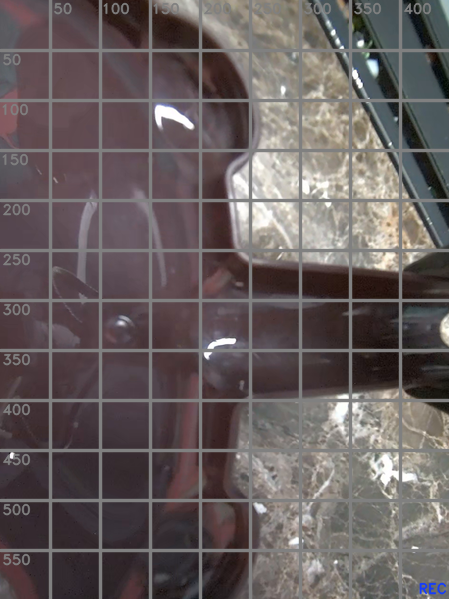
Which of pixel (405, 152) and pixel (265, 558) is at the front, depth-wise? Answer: Pixel (265, 558).
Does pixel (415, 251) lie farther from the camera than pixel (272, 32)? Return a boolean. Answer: True
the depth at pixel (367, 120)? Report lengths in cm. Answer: Around 13.7 cm.
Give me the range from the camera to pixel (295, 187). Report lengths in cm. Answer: Around 12.6 cm.
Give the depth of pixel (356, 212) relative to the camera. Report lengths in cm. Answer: Around 13.6 cm.
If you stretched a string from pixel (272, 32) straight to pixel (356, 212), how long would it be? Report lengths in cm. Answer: Around 6.9 cm.
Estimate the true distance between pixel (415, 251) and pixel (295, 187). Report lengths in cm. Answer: Around 6.4 cm.
